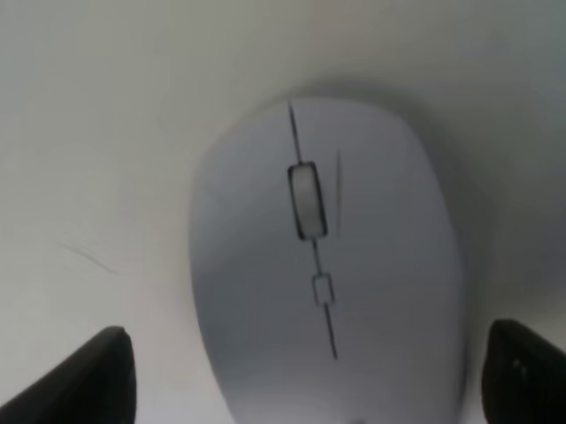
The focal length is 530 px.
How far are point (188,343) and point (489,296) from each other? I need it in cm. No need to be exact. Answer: Around 8 centimetres.
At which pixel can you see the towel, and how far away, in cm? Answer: No towel in view, so I can't say.
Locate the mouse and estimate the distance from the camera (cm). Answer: (324,265), 12 centimetres
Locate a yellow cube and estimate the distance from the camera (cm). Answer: I'd need a view that shows the yellow cube, and this one doesn't.
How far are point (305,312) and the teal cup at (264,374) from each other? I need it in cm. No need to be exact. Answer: No teal cup in view, so I can't say.
